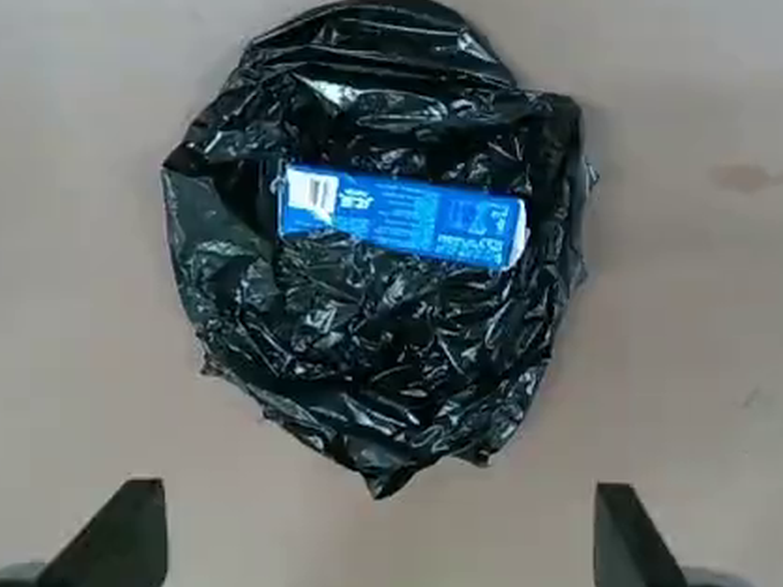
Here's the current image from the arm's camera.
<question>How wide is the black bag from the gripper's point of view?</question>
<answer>13.0 inches</answer>
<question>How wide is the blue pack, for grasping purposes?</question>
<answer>2.1 inches</answer>
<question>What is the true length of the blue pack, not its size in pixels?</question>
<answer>7.4 inches</answer>
